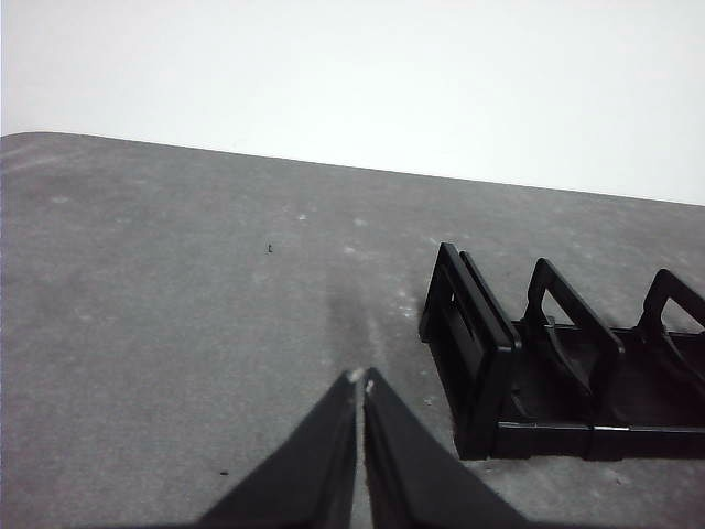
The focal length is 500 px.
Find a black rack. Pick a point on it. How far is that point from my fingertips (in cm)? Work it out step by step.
Where the fingertips would meet: pixel (364, 385), depth ≈ 12.3 cm
Black rack: pixel (537, 386), depth ≈ 33.9 cm
Forward = object depth − fingertip depth = 33.9 − 12.3 = 21.6 cm
Right of the fingertips ≈ 11.8 cm
Down from the fingertips ≈ 5.2 cm
Straight-line distance = √(forward² + right² + down²) = √(21.6² + 11.8² + 5.2²) = 25.2 cm
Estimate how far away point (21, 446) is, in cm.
24.7
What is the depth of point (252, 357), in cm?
32.8
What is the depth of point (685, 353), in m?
0.37
